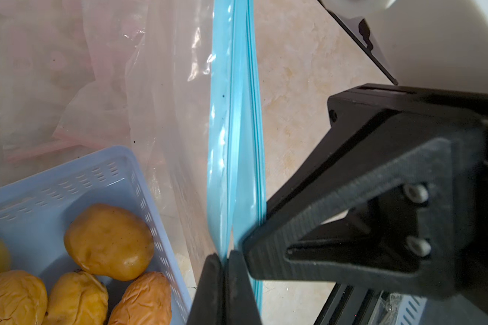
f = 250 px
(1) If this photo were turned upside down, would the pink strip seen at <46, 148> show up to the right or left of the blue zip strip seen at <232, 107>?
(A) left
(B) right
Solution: (B)
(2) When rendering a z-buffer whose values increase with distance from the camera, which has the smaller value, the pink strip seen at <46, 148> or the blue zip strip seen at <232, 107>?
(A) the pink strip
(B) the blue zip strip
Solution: (B)
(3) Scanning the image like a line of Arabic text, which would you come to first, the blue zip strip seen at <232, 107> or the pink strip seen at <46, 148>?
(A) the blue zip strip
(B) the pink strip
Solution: (A)
